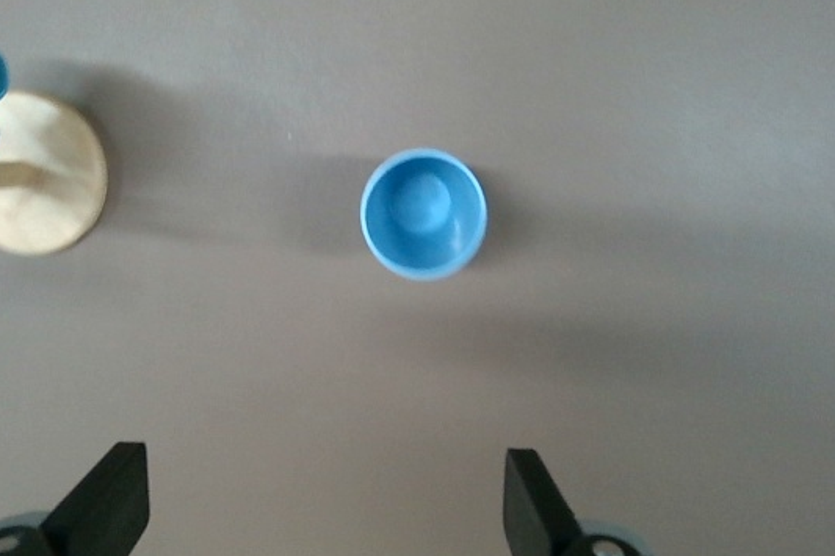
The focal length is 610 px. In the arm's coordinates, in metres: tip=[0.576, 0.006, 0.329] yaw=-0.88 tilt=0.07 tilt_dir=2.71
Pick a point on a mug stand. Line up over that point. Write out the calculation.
Mug stand: at (50, 202)
Spot straight below the gripper: (378, 281)
Offset right in the image ≈ -0.261 m
Offset up in the image ≈ 0.068 m
Image right, in the arm's axes = (cos(yaw), sin(yaw)) = (cos(-0.88), sin(-0.88)) = (0.637, -0.771)
Image up, in the arm's axes = (-sin(yaw), cos(yaw)) = (0.771, 0.637)
Move = offset right × image right + offset up × image up = -0.261 × (0.637, -0.771) + 0.068 × (0.771, 0.637) = (-0.114, 0.245) m
Goal = tip + move = (0.576, 0.006) + (-0.114, 0.245) = (0.462, 0.251) m
Length of the move = √((-0.114)² + 0.245²) = 0.270 m
Lined up before the move (within 0.02 m)? 0.270 ≥ 0.02, so no
